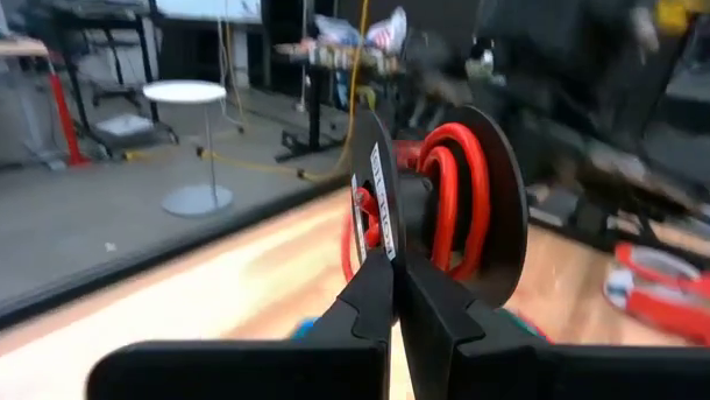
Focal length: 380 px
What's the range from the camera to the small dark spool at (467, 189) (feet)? Approximately 0.4 ft.
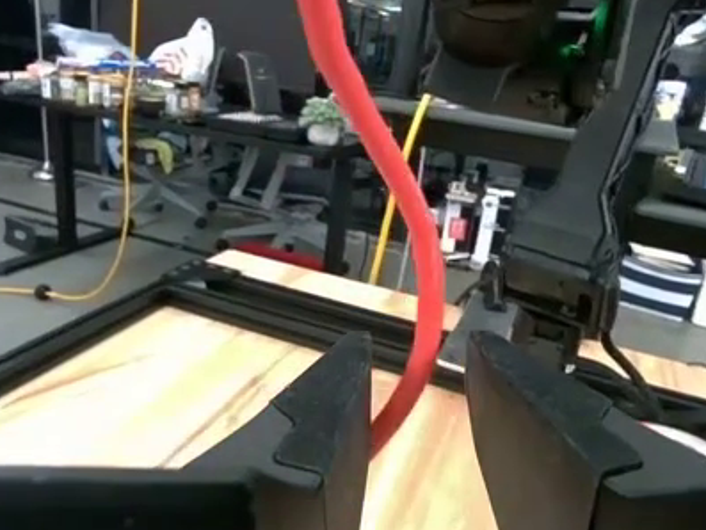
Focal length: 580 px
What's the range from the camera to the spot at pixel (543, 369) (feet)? Approximately 0.3 ft.
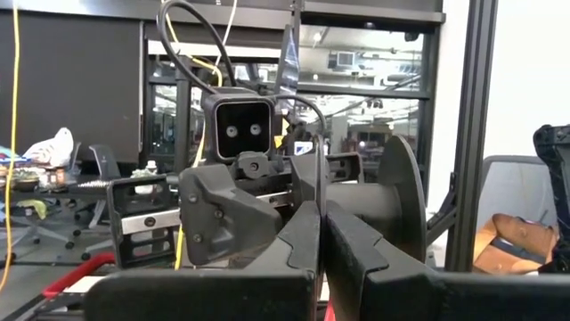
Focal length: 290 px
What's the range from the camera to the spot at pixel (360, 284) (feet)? Approximately 0.2 ft.
